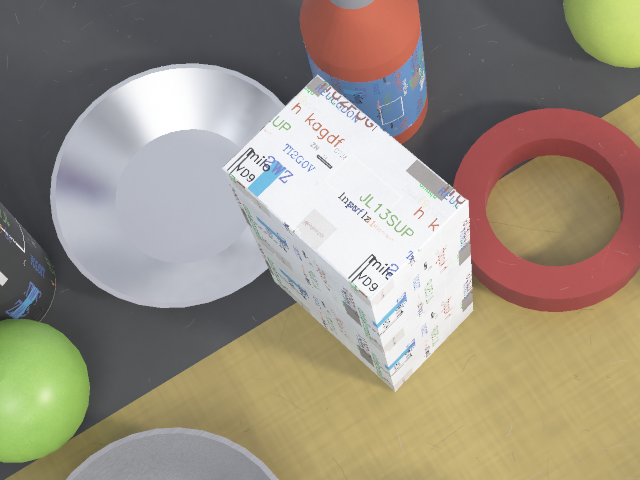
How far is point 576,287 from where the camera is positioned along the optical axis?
2.438 ft

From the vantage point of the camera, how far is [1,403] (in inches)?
27.98

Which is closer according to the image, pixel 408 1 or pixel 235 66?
pixel 408 1

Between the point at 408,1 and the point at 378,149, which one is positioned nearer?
the point at 378,149

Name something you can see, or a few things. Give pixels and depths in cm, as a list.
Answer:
- plate (161, 186): 81.5 cm
- box (357, 230): 61.5 cm

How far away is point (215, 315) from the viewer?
0.79 m

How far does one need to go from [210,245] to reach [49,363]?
0.410 feet

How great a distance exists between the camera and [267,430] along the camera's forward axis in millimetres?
761

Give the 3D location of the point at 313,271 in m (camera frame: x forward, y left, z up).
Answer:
(0.659, 0.003, -0.015)

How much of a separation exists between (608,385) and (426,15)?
250 mm

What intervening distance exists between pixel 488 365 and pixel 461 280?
0.251 ft

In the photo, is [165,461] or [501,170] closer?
[165,461]

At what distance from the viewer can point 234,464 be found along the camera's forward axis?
0.73 metres

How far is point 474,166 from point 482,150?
0.035 feet

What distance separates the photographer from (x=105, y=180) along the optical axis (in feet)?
2.68

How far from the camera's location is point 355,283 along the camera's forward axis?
1.990 ft

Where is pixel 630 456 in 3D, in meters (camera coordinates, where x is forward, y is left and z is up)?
(0.733, -0.165, -0.115)

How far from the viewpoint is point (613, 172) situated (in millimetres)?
768
